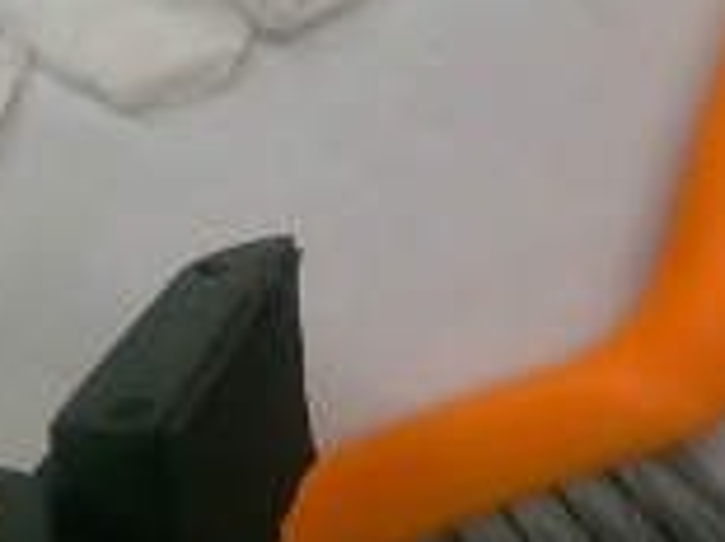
1. I need the actual distance from point (357, 77) to point (516, 203), not the on-screen one.
approx. 33 mm
2. I need the actual distance from point (488, 436) to point (348, 77), not the on-screen one.
approx. 63 mm
3. I need the actual distance from point (666, 478) to point (451, 175), not the on-screen one.
approx. 57 mm
4. How far is point (708, 282) from where the picture was taken?
approx. 137 mm
5. depth of point (357, 77)
approx. 165 mm
6. Find the distance between point (666, 478) and the camera.
approx. 143 mm
7. Now determine: point (488, 436) or point (348, 77), which is farther from the camera?
point (348, 77)
8. distance from camera to point (516, 203)?
approx. 157 mm
